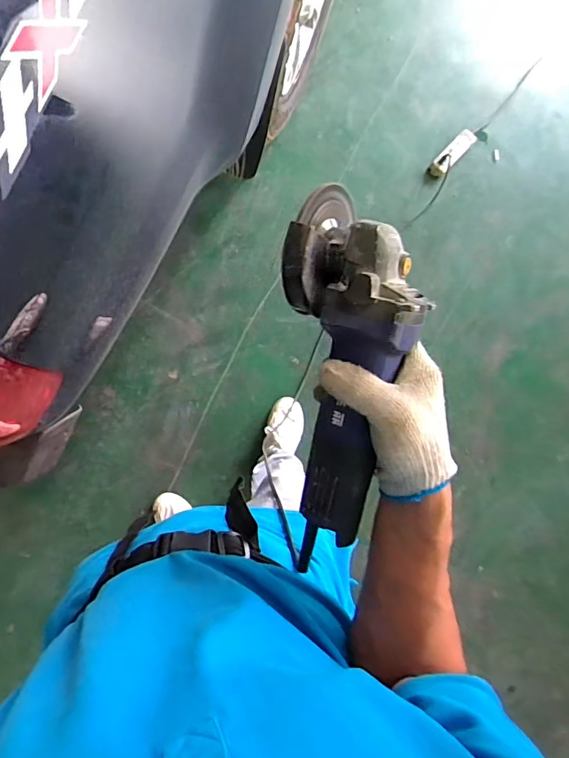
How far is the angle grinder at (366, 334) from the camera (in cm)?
37.8
